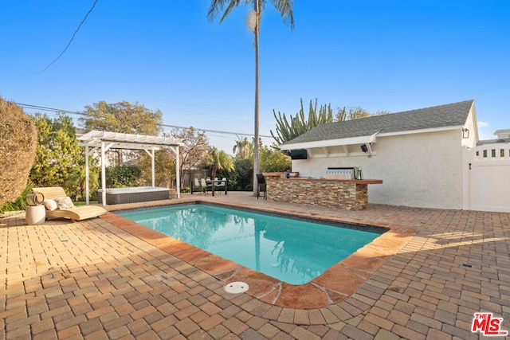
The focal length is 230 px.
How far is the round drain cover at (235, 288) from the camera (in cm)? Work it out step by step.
Opposite edges: (223, 289), (249, 286)
Real span ≈ 29.6 cm
Span in the image = √((249 - 223)² + (289 - 286)²) = 26 px
Distance from the camera = focal length · real span / span in the image = 230 · 29.6 / 26 = 261.8 cm
